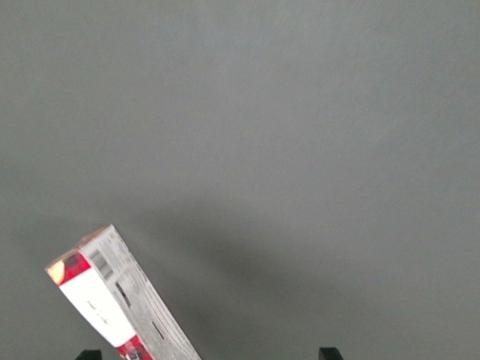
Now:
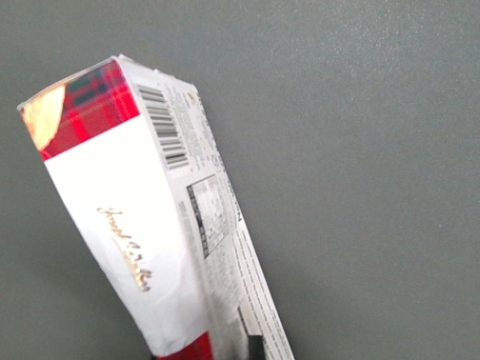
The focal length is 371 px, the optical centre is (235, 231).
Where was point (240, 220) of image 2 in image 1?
[146, 281]
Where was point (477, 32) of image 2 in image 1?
[231, 186]
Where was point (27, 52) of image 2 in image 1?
[28, 218]
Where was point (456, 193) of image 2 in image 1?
[242, 256]
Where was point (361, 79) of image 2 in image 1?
[185, 211]
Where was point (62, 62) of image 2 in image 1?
[45, 220]
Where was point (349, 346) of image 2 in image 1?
[211, 331]
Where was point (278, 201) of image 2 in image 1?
[161, 270]
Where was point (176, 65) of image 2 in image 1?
[99, 215]
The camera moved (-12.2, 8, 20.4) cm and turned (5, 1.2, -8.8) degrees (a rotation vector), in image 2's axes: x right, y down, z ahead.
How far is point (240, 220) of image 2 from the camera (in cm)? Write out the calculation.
Same point in image 1: (146, 281)
Lens distortion: small
Corrected for the turn = (146, 281) rotated by (-5, -1.2, 8.8) degrees = (127, 299)
Parallax in x = 127 − 240 = -113 px
Pixels from centre = 127 − 235 = -108 px
Depth = (focal length × move right − pixels from centre × move ahead) ÷ parallax = (371 × (-12.2) − (-108) × 20.4) ÷ (-113) = (-4526.2 − (-2203.2)) ÷ (-113) = -2323 ÷ (-113) = 20.6 cm
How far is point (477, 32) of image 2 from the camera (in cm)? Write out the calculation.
Same point in image 1: (231, 186)
Lens distortion: small
Corrected for the turn = (231, 186) rotated by (-5, -1.2, 8.8) degrees = (228, 218)
Parallax in x = 228 − 477 = -249 px
Pixels from centre = 228 − 235 = -7 px
Depth = (focal length × move right − pixels from centre × move ahead) ÷ parallax = (371 × (-12.2) − (-7) × 20.4) ÷ (-249) = (-4526.2 − (-142.8)) ÷ (-249) = -4383.4 ÷ (-249) = 17.6 cm
